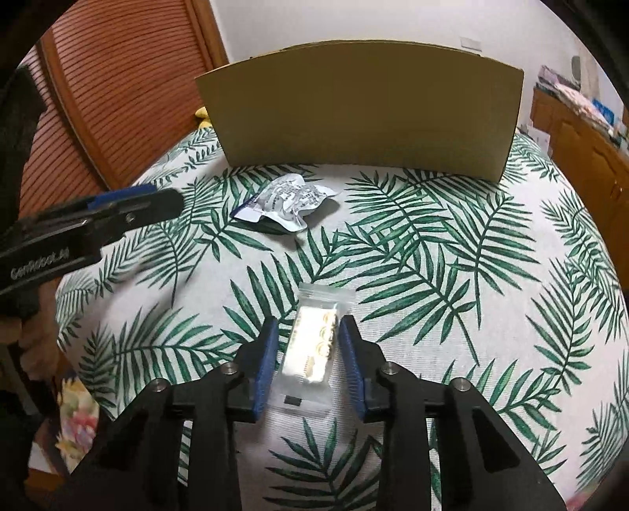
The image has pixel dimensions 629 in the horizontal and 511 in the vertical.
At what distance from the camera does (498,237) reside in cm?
14.3

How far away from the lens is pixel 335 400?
4.13 inches

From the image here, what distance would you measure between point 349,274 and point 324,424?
0.090 meters

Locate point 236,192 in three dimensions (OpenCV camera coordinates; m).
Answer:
(-0.073, -0.069, 0.232)

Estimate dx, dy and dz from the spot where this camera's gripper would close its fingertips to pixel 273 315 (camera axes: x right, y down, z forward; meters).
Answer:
(-0.022, -0.004, 0.013)

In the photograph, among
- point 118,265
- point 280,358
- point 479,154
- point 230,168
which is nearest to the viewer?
point 280,358

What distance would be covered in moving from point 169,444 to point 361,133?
0.795 feet

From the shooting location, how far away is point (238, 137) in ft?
0.757

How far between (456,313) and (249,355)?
4.50 inches

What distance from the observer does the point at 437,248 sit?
150 mm

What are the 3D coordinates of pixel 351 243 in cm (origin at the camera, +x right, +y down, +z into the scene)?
(3.0, -1.2, 16.5)

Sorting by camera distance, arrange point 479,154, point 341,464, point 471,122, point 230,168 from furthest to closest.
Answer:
1. point 230,168
2. point 479,154
3. point 471,122
4. point 341,464

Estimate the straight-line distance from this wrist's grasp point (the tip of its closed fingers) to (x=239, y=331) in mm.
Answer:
44

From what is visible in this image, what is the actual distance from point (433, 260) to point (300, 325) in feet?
0.315

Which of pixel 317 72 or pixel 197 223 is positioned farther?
pixel 197 223

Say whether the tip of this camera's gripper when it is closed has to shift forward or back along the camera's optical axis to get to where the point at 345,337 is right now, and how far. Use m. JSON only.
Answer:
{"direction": "back", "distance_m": 0.023}

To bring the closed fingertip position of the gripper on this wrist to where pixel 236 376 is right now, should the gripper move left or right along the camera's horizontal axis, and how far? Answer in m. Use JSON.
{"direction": "left", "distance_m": 0.026}

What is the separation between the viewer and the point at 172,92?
67.3cm

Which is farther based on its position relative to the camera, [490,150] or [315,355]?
[490,150]

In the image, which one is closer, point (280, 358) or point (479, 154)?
point (280, 358)

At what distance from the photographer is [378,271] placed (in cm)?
14.8

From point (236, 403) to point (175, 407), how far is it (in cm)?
2.2

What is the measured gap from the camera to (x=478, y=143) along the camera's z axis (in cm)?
15.8

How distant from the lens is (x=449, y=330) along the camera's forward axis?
0.115 meters

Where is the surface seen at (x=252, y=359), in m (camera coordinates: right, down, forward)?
(-0.022, 0.038, 0.087)

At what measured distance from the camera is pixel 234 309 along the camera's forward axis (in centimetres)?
14.8

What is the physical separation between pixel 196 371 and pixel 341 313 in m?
0.094
